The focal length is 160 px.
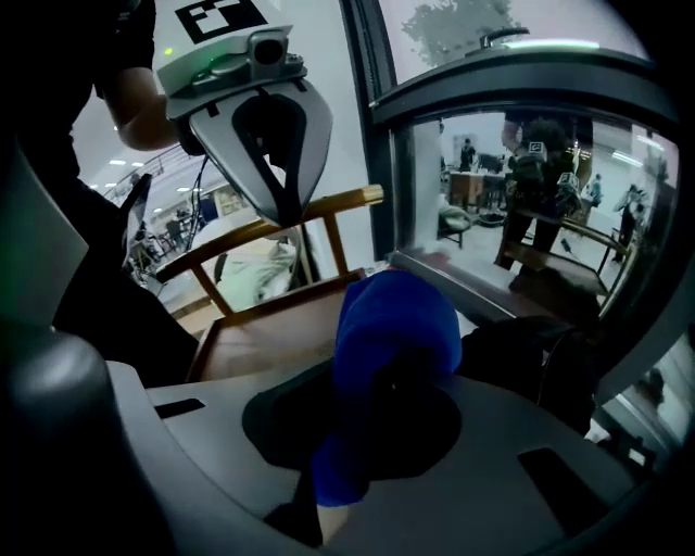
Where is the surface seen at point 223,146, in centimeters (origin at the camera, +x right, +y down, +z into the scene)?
(-7.4, -7.4, 6.3)

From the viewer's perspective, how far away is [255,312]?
0.251 metres

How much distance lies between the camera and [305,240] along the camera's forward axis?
3.376 feet

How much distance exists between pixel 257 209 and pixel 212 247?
7.56 inches

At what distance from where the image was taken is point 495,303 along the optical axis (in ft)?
1.456

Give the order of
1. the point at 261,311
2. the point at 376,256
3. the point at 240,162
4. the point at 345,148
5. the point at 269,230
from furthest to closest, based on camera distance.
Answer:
the point at 376,256
the point at 345,148
the point at 261,311
the point at 269,230
the point at 240,162

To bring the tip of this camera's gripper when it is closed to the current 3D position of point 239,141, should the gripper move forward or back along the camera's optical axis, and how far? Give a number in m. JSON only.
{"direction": "back", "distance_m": 0.042}

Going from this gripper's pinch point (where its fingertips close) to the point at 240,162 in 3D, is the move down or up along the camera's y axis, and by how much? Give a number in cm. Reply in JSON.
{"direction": "up", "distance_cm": 11.6}

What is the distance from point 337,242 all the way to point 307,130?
176 millimetres

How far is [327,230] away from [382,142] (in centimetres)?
57.8

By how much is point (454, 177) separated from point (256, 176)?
3761 mm

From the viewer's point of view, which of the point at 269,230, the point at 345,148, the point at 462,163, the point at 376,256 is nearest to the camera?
the point at 269,230

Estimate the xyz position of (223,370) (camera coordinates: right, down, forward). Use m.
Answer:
(-0.179, 0.128, 0.170)

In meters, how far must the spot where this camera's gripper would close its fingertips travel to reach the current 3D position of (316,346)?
0.095

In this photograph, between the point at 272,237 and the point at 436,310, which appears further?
the point at 272,237

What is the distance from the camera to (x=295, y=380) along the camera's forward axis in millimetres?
69

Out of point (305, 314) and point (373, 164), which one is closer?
point (305, 314)

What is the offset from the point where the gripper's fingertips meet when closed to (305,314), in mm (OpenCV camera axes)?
(-65, 3, 130)

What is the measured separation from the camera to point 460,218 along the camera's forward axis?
104.8cm

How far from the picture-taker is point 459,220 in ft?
3.446

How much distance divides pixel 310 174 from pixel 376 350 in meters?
0.106

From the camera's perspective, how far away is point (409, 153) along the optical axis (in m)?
0.616

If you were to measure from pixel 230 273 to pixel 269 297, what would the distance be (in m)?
0.309

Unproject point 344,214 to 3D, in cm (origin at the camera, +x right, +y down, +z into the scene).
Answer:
(-3.8, -25.7, 64.9)

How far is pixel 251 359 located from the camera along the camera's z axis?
183mm

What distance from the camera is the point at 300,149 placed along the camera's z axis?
0.082m

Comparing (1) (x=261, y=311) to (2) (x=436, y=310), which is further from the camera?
(1) (x=261, y=311)
